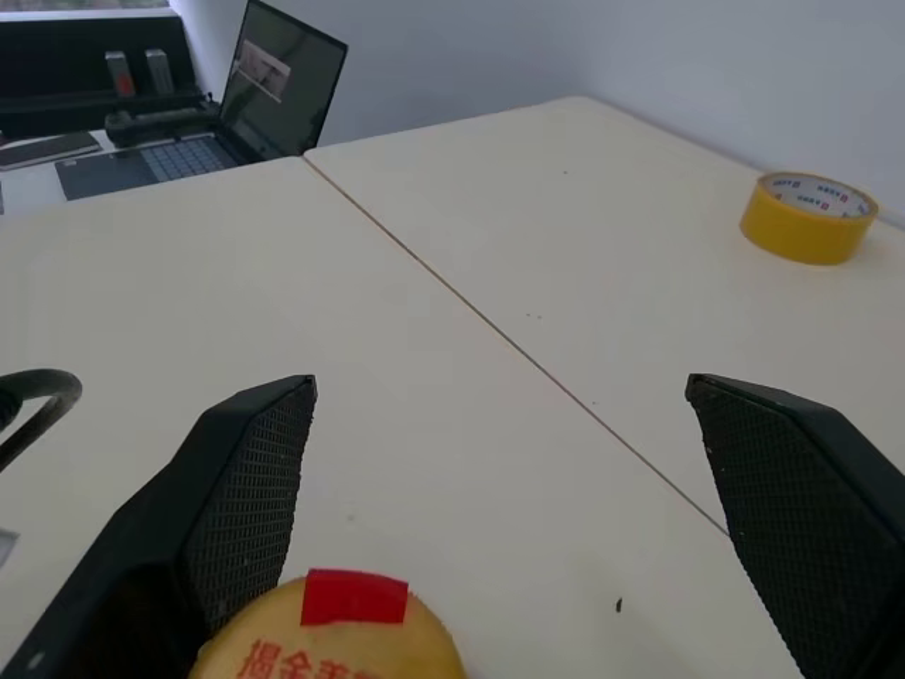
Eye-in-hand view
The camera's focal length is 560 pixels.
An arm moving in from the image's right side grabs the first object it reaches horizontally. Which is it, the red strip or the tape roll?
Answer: The tape roll
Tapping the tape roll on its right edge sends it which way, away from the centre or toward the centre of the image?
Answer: Toward the centre
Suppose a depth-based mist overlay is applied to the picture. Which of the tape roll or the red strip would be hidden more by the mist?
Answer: The tape roll
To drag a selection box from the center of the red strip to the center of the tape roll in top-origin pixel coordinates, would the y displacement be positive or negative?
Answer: Negative
